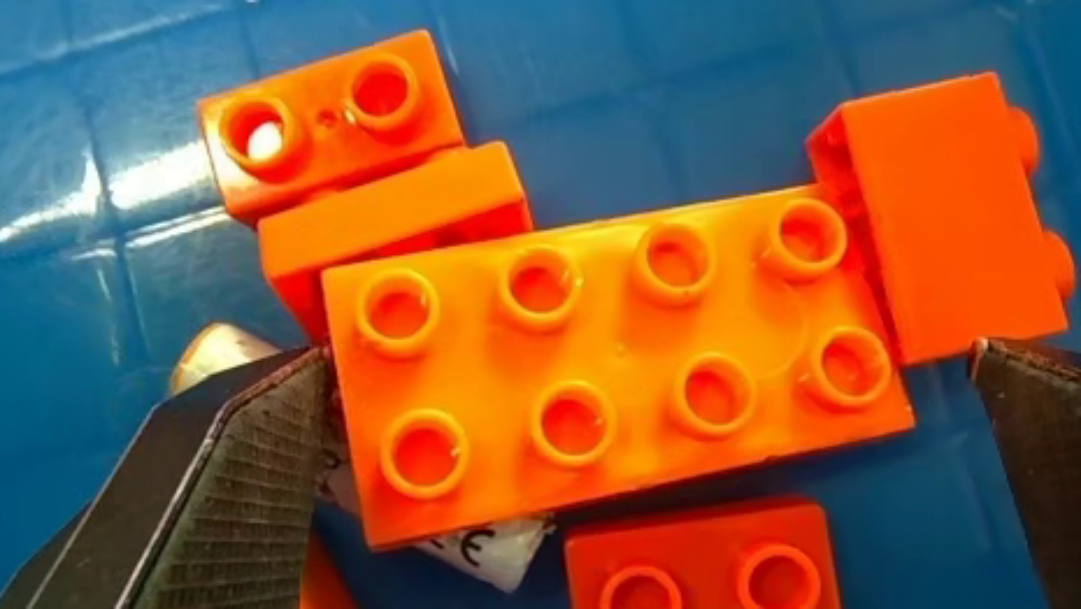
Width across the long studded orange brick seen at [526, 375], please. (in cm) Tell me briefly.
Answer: The long studded orange brick seen at [526, 375] is approximately 2.9 cm in width.
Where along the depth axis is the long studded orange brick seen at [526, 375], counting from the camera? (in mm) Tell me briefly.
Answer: The depth of the long studded orange brick seen at [526, 375] is 98 mm.
